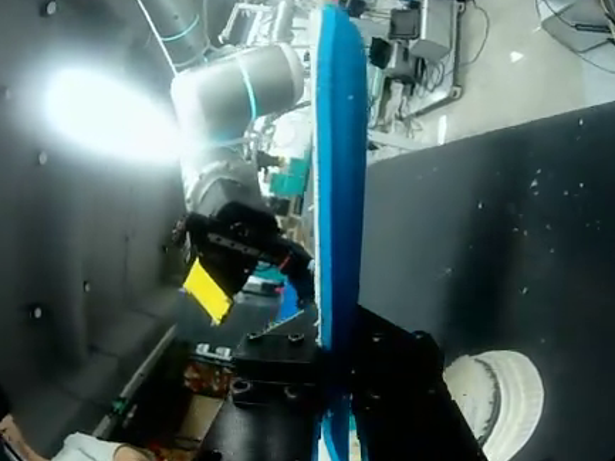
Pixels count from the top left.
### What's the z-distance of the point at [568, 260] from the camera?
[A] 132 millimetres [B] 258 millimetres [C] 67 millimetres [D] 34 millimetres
A

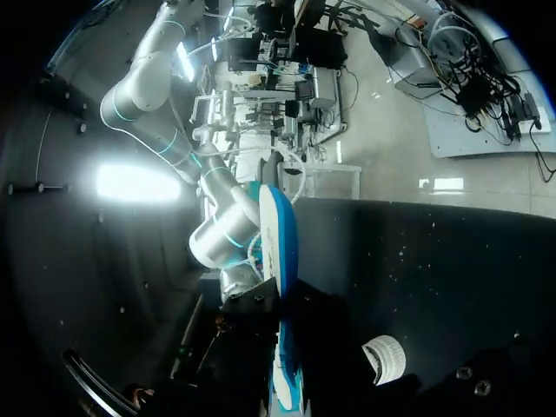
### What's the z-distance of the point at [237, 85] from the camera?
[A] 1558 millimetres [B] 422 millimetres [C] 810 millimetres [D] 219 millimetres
A

